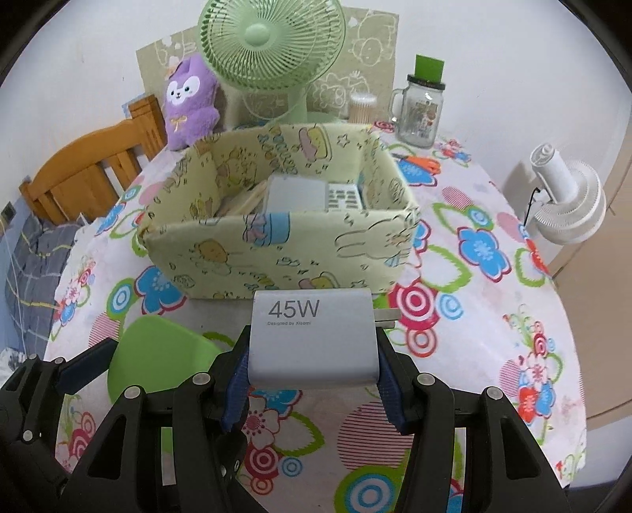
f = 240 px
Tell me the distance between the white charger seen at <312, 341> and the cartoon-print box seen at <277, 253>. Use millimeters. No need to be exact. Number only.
72

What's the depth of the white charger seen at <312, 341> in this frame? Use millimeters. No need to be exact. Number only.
98

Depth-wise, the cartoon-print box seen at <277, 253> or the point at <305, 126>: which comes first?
cartoon-print box seen at <277, 253>

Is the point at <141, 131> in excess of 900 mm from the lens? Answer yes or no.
no

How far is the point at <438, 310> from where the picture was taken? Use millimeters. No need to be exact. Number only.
201

